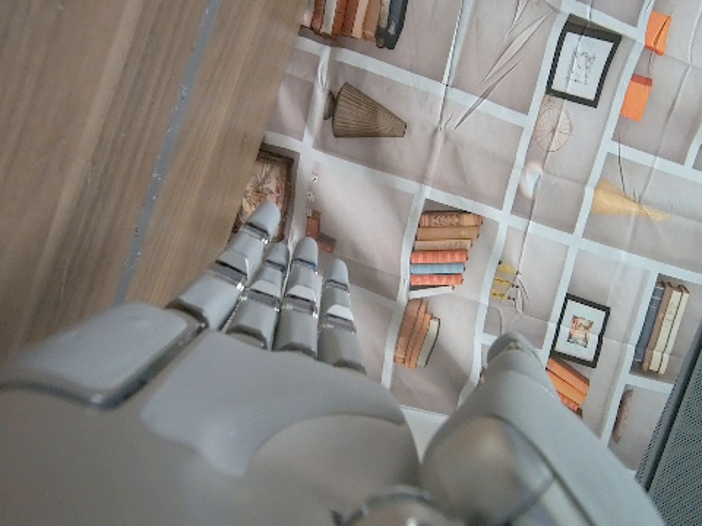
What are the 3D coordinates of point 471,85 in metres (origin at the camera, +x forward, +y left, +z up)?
(0.542, -0.194, 0.265)

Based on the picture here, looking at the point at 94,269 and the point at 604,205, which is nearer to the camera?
the point at 94,269

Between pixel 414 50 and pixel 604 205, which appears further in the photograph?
pixel 604 205

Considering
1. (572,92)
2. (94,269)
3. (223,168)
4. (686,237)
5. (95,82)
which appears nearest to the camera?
(95,82)

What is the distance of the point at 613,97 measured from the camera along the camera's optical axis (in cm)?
56.9

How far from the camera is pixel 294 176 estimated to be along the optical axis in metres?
0.52

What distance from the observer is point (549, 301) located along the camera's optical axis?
23.42 inches

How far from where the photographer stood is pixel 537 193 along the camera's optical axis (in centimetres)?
57.2

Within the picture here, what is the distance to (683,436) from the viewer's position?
1166mm

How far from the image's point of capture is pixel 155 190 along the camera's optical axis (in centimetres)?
25.7

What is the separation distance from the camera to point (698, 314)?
24.68 inches

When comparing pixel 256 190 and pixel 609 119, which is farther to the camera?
pixel 609 119

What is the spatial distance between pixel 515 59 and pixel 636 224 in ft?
1.13

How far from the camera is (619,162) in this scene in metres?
0.58

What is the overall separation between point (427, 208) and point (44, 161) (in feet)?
1.60

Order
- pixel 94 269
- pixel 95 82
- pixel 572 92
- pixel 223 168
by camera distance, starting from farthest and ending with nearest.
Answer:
pixel 572 92 > pixel 223 168 > pixel 94 269 > pixel 95 82

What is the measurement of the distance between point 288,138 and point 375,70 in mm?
168

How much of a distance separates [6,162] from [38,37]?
51 millimetres

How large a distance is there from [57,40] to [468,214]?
0.53m

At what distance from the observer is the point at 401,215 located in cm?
55.2

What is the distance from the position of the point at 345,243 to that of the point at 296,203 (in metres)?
0.10

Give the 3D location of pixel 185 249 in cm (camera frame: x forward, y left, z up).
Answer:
(35.0, 18.2, 1.4)

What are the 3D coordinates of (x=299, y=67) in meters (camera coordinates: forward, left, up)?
(0.511, 0.082, 0.279)
